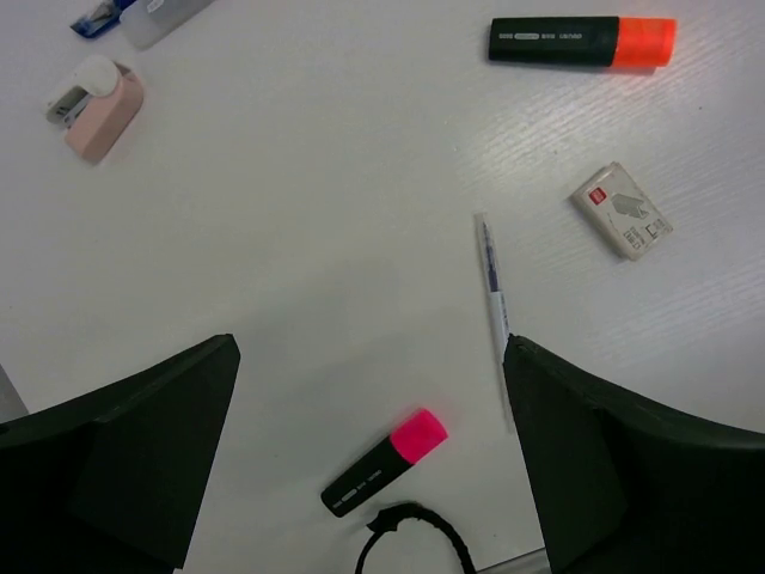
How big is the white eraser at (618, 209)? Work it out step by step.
True size ≈ 5.6 cm
Edge pixels: (591, 177), (650, 248)
Size in the image = sqrt((650 - 591)^2 + (248 - 177)^2) = 92 px
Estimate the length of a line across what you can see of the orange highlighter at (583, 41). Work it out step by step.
True size ≈ 10.4 cm
Edge pixels: (490, 38), (673, 44)
Size in the image = sqrt((673 - 490)^2 + (44 - 38)^2) = 183 px
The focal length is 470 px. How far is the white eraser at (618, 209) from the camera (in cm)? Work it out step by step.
Distance from the camera = focal length * true size / size in the image = 470 * 5.6 / 92 = 28.6 cm
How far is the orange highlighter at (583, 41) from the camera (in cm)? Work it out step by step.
Distance from the camera = focal length * true size / size in the image = 470 * 10.4 / 183 = 26.7 cm
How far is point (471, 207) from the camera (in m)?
0.307
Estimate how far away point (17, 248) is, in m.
0.348
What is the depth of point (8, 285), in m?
0.353
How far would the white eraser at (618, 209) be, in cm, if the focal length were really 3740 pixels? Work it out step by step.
Distance from the camera = focal length * true size / size in the image = 3740 * 5.6 / 92 = 227.7 cm
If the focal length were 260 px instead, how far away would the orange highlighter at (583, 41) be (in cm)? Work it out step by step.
Distance from the camera = focal length * true size / size in the image = 260 * 10.4 / 183 = 14.8 cm
